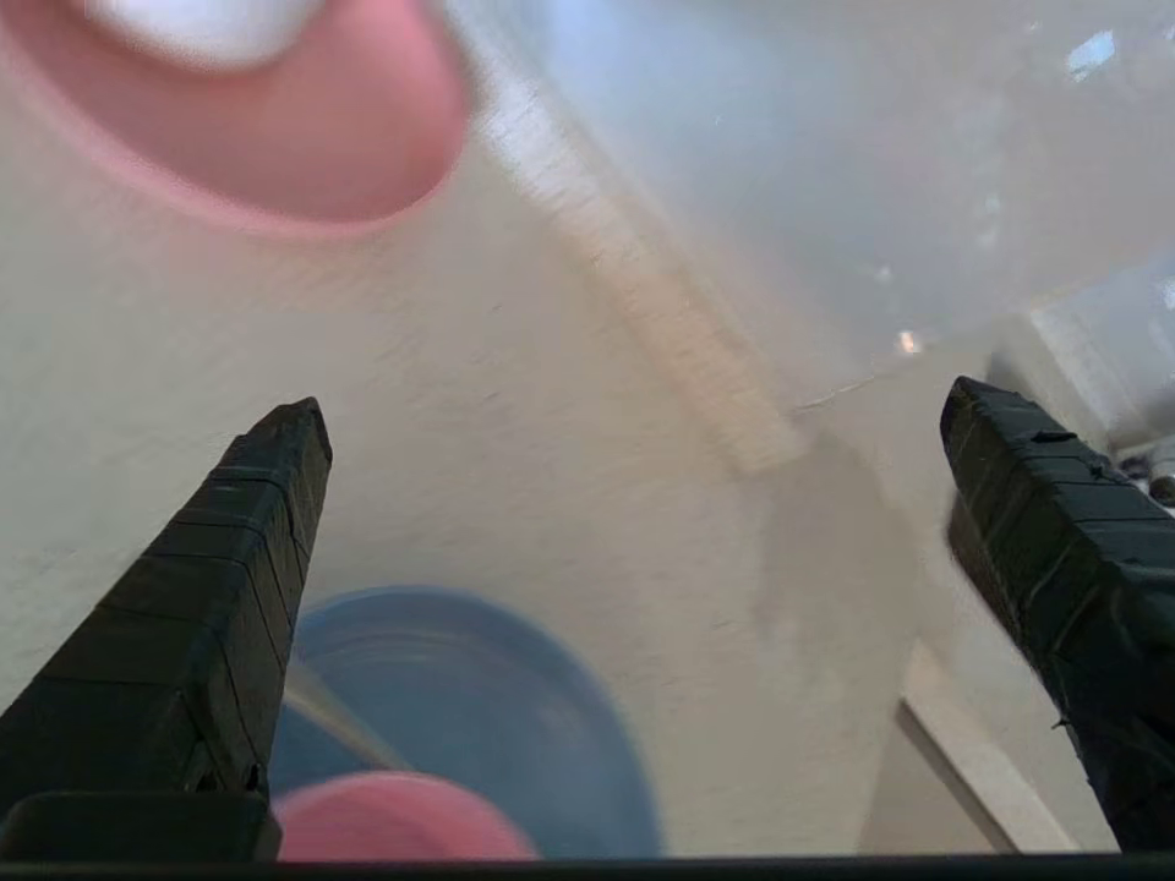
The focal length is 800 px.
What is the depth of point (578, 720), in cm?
30.2
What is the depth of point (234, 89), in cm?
30.4
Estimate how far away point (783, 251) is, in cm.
37.2
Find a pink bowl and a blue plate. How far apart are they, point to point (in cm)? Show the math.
Pink bowl: at (296, 148), depth: about 31.7 cm
Blue plate: at (448, 674), depth: about 27.8 cm
Difference across the image: about 21.0 cm
Depth difference = 31.7 - 27.8 = 3.9 cm
Distance = sqrt(difference across the image^2 + depth difference^2) = sqrt(21.0^2 + 3.9^2) = 21.4 cm
